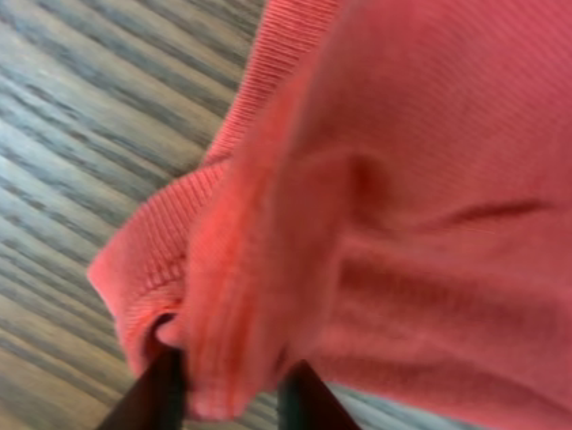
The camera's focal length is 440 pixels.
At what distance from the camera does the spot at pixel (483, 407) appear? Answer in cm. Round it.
about 12 centimeters
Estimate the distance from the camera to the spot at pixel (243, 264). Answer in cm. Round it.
about 8 centimeters
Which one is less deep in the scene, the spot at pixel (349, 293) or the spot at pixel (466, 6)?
the spot at pixel (466, 6)
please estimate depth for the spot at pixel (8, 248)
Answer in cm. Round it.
about 10 centimeters
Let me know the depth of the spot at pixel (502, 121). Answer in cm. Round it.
about 8 centimeters
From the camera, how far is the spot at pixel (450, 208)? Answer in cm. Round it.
about 9 centimeters
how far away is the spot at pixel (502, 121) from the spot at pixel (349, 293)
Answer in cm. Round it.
about 5 centimeters
